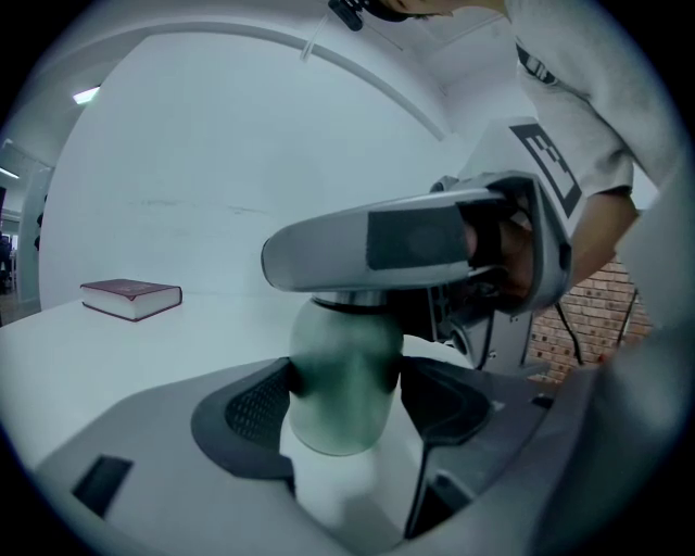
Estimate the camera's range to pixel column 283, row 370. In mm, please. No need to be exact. 72 mm.
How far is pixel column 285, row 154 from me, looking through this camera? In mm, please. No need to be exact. It's about 520 mm away.
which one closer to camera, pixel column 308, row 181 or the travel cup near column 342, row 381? The travel cup near column 342, row 381 is closest.
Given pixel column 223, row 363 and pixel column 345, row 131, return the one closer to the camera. Looks like pixel column 223, row 363.
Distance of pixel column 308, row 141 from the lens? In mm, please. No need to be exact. Pixel column 308, row 141 sits about 560 mm away.
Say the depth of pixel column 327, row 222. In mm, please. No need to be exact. I'd estimate 53 mm.
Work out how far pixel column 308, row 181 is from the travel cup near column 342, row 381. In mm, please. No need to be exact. The distance is about 685 mm.
